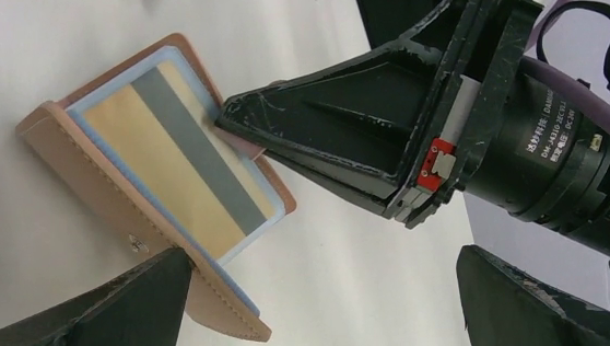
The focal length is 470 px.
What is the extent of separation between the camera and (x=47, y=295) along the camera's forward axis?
0.18 metres

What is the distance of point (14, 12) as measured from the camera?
0.20 m

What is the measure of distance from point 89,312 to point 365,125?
0.13 metres

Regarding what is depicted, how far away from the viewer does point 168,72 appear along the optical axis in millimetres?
193

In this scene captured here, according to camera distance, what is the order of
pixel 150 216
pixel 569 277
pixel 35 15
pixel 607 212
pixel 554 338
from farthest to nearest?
pixel 569 277
pixel 35 15
pixel 607 212
pixel 150 216
pixel 554 338

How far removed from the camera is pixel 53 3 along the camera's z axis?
8.54 inches

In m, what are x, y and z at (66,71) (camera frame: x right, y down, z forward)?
(-0.104, -0.044, 0.213)

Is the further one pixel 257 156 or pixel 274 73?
pixel 274 73

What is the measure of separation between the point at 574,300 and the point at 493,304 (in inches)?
0.85

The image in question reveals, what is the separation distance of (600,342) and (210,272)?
0.404ft

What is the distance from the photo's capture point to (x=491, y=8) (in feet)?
0.64

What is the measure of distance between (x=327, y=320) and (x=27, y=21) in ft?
0.77

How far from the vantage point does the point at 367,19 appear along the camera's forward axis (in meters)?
0.49

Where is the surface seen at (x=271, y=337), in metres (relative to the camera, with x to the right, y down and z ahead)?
(-0.019, 0.094, 0.267)

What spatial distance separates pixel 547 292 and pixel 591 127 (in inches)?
4.34

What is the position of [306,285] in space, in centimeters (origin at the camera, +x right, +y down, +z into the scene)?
(0.1, 7.3, 30.4)

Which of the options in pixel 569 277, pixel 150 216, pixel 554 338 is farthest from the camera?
pixel 569 277

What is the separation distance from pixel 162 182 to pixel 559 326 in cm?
14.9

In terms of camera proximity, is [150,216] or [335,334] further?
[335,334]

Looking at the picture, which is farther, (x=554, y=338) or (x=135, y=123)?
(x=135, y=123)

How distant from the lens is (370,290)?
36.6cm

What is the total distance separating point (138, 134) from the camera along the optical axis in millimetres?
183

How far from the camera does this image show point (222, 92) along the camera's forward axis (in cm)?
29.1
